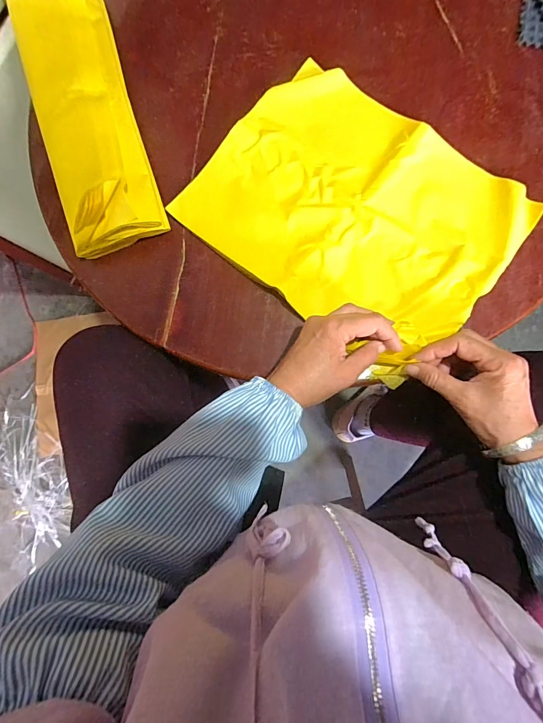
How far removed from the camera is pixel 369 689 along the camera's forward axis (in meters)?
0.17

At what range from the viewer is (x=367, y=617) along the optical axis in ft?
0.59

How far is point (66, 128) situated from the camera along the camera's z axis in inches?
15.43

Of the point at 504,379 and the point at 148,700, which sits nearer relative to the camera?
the point at 148,700

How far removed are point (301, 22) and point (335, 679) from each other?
0.65 metres

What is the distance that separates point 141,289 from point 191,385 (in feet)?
0.45

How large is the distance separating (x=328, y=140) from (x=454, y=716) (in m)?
0.49

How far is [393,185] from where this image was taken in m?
0.40

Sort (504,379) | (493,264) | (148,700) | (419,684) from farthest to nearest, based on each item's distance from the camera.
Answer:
(493,264)
(504,379)
(419,684)
(148,700)

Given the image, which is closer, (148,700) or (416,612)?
(148,700)

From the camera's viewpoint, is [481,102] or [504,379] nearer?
[504,379]

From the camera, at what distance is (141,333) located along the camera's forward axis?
414 millimetres

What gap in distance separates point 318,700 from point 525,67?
62.7 cm

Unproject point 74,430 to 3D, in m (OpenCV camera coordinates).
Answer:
(-0.218, 0.076, 0.384)

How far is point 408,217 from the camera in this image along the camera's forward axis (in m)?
0.40

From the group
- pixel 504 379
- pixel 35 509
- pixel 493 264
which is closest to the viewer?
pixel 504 379

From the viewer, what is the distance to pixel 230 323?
1.342 feet

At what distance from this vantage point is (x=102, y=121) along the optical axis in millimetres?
397

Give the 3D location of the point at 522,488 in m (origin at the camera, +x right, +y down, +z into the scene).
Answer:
(0.221, 0.111, 0.316)

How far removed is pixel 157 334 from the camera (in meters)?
0.41

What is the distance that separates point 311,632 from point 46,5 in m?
0.68

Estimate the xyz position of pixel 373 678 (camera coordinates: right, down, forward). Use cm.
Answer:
(4.9, 15.2, 17.3)

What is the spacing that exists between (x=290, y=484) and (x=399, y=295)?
24.60 inches
